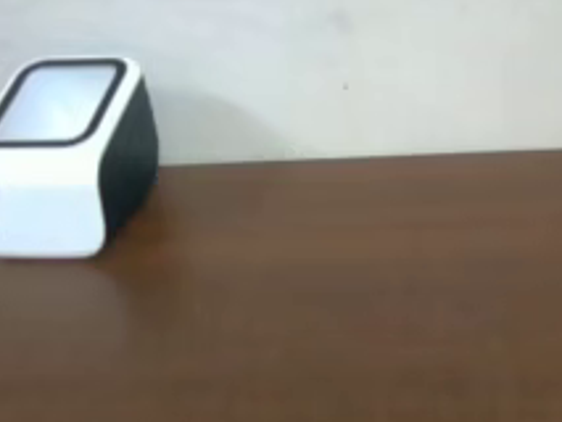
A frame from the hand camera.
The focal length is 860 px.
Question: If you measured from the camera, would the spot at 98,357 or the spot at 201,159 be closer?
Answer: spot at 98,357

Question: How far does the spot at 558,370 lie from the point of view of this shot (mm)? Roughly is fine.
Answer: 375

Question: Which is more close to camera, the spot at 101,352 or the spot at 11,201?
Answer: spot at 101,352

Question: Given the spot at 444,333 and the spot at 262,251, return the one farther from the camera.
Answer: spot at 262,251

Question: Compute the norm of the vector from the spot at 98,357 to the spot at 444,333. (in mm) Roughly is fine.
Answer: 172

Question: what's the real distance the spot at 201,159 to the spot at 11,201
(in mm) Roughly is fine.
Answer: 160

